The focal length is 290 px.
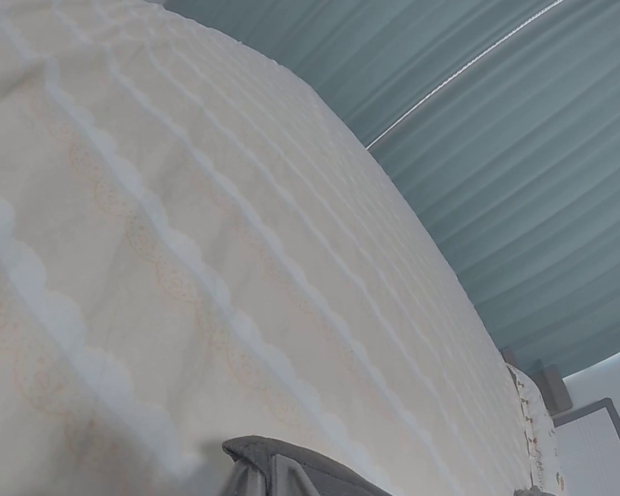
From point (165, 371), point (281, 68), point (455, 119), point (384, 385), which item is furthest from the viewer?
point (455, 119)

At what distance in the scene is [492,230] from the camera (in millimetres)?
1343

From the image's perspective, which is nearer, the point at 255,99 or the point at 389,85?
the point at 255,99

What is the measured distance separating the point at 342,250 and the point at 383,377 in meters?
0.139

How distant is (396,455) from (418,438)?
5.1 centimetres

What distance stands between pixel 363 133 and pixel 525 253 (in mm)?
996

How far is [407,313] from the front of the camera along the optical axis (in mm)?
367

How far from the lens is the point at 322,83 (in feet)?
4.640

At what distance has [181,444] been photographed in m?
0.086

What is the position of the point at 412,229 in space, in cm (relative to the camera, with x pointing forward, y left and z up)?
(79.9, -28.3, 5.8)

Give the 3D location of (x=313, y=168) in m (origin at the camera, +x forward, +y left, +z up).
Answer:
(0.411, -0.006, 0.113)

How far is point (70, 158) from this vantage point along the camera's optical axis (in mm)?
125

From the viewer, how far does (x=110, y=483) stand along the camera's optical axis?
0.192 feet

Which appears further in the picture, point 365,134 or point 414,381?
point 365,134

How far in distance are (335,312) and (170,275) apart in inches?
5.45

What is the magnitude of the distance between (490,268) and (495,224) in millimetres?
228

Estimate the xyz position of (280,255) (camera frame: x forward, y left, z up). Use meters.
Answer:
(0.217, 0.022, -0.005)

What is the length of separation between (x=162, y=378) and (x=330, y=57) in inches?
64.12

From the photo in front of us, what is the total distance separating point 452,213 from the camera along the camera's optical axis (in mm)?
1393

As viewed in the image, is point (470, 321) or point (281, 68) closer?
point (470, 321)

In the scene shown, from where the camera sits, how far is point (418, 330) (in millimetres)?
364

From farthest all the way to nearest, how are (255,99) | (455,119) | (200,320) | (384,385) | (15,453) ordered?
(455,119) → (255,99) → (384,385) → (200,320) → (15,453)

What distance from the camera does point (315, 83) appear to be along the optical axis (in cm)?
142.6
